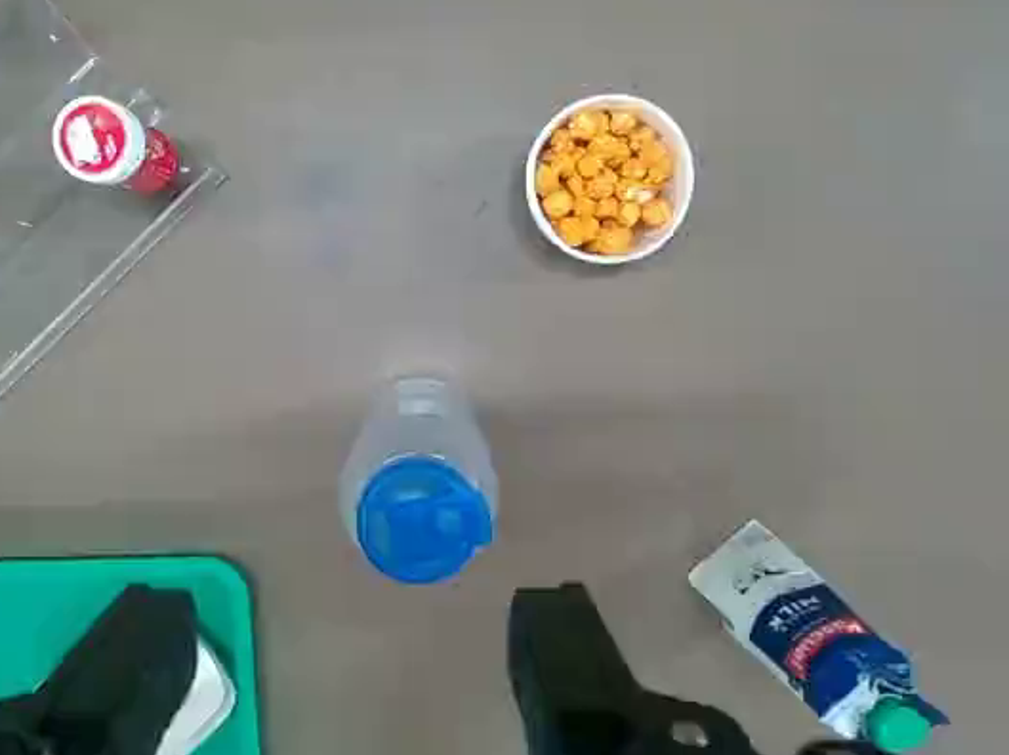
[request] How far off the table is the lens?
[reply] It's 59.6 cm up.
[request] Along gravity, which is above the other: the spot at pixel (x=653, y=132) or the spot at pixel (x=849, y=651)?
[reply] It's the spot at pixel (x=849, y=651).
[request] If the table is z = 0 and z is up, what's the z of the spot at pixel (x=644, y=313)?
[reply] It's 0.0 cm up.
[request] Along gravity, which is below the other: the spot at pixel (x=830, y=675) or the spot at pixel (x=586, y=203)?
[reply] It's the spot at pixel (x=586, y=203).
